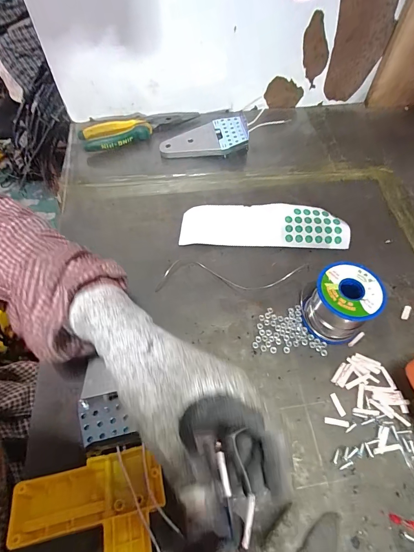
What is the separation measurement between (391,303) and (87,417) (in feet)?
1.151

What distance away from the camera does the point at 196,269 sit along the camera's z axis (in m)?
0.381

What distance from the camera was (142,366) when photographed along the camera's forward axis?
0.192 meters

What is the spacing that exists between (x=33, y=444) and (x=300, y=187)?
458 mm

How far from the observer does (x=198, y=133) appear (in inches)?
20.41

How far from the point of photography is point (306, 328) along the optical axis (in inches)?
13.33

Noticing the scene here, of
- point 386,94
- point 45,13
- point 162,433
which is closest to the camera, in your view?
point 162,433

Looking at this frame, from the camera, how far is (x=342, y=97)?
1.915 feet

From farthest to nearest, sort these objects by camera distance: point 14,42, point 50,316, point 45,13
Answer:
1. point 14,42
2. point 45,13
3. point 50,316

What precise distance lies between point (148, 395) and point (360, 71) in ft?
2.090

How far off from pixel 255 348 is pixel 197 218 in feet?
0.630

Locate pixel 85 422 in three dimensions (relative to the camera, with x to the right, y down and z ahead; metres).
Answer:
(-0.106, 0.129, 0.262)

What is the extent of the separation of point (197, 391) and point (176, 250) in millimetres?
237

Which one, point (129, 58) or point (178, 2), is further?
point (129, 58)

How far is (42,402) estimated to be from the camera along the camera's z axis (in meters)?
0.290

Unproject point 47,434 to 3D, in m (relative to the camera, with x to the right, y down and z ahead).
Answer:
(-0.147, 0.148, 0.278)

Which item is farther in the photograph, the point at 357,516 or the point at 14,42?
the point at 14,42

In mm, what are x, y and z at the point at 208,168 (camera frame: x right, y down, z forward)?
(3, -164, 489)

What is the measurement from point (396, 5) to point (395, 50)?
55 mm

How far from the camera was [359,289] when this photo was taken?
300 millimetres

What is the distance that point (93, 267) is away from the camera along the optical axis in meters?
0.230

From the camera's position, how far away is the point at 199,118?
56.7cm
